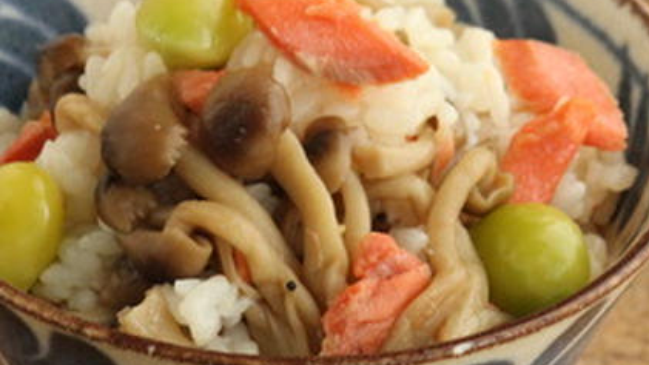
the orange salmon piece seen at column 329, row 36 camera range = 43 centimetres
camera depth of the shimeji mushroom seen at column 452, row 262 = 42 centimetres
